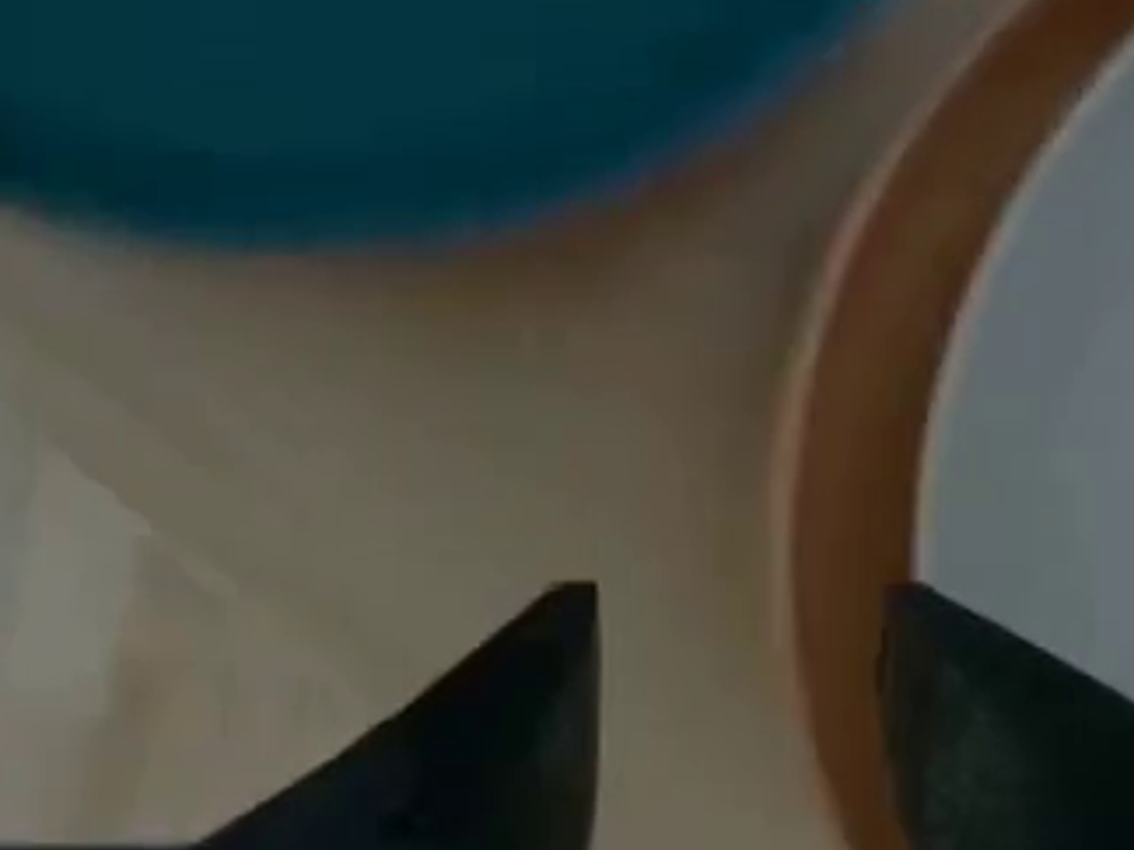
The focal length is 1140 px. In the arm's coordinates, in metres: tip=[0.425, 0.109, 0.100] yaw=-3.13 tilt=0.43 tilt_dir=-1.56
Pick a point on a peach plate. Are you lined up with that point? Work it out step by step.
Peach plate: at (859, 508)
Spot straight below the gripper: (722, 602)
Error right in the image ≈ 0.016 m
Error up in the image ≈ 0.014 m
Image right, in the arm's axes = (cos(yaw), sin(yaw)) = (cos(-3.13), sin(-3.13)) = (-1.000, -0.012)
Image up, in the arm's axes = (-sin(yaw), cos(yaw)) = (0.012, -1.000)
Move = error right × image right + error up × image up = 0.016 × (-1.000, -0.012) + 0.014 × (0.012, -1.000) = (-0.016, -0.014) m
New position = tip + move = (0.425, 0.109) + (-0.016, -0.014) = (0.409, 0.095) m
Distance to move = √((-0.016)² + (-0.014)²) = 0.021 m
Lined up (within 0.02 m)? 0.021 ≥ 0.02, so no
